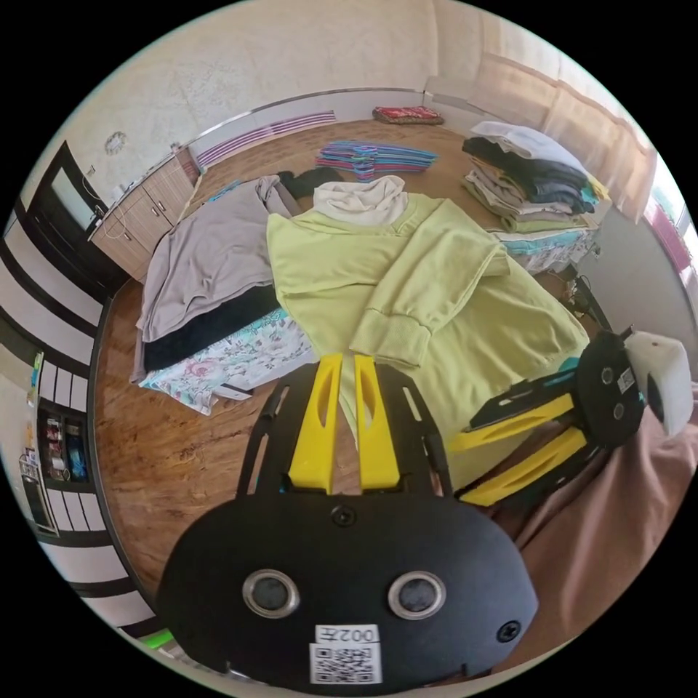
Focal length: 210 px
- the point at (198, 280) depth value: 41.7 cm.
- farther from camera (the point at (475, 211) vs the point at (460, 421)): The point at (475, 211).
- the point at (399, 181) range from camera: 53.2 cm.
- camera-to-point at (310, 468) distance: 6.3 cm.
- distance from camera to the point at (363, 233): 48.3 cm.
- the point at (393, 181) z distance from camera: 53.7 cm.
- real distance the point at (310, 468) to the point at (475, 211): 83.4 cm.
